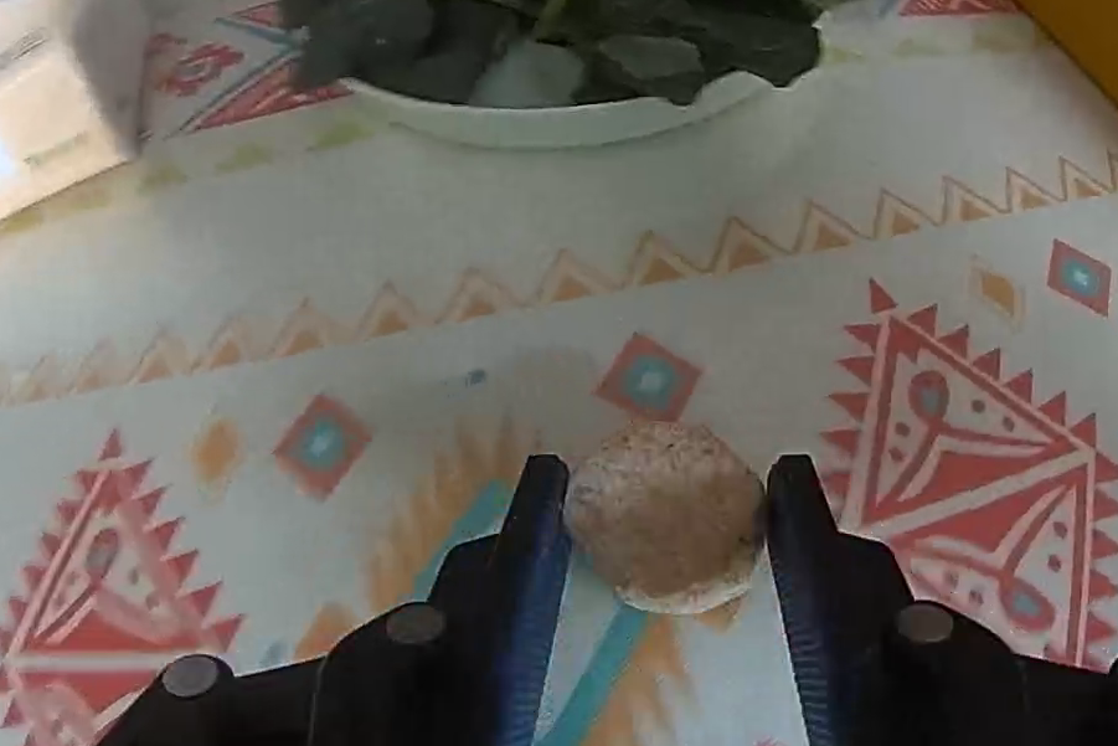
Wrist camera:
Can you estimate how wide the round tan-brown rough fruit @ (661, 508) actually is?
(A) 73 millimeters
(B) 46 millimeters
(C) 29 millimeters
(C) 29 millimeters

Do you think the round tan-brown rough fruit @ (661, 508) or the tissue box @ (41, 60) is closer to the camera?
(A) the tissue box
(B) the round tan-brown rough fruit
(B) the round tan-brown rough fruit

